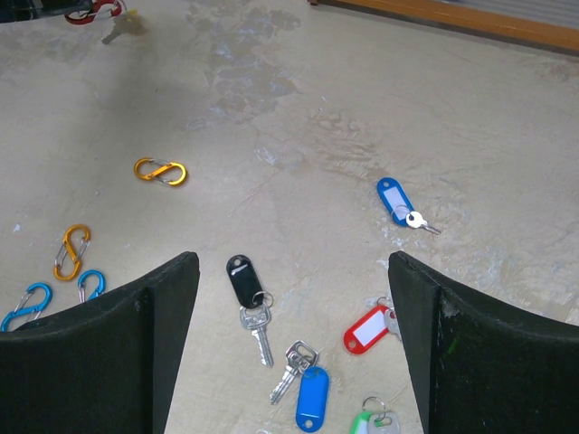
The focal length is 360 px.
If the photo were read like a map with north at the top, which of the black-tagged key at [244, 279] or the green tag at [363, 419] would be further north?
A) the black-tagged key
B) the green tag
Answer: A
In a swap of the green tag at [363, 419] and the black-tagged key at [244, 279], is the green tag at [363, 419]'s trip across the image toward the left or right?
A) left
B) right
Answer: A
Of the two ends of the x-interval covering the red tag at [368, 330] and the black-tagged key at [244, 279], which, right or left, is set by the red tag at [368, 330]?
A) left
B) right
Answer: B
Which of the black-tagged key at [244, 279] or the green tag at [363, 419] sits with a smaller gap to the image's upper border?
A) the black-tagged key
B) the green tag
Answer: A
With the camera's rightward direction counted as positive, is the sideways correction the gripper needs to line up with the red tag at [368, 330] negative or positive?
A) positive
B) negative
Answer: A
